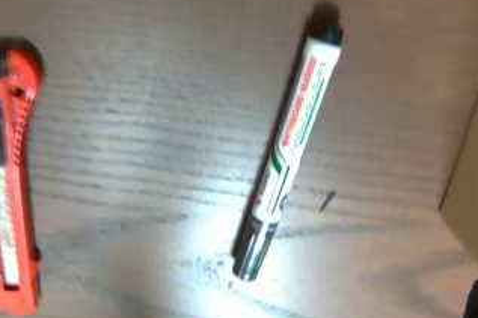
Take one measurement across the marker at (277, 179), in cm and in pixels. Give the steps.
Real span ≈ 14.1 cm
Endpoints: (243, 280), (331, 23)
Apparent span = sqrt((331 - 243)^2 + (280 - 23)^2) = 272 px
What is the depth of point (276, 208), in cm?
24.5
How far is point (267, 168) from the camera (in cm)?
24.0
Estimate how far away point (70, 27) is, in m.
0.22
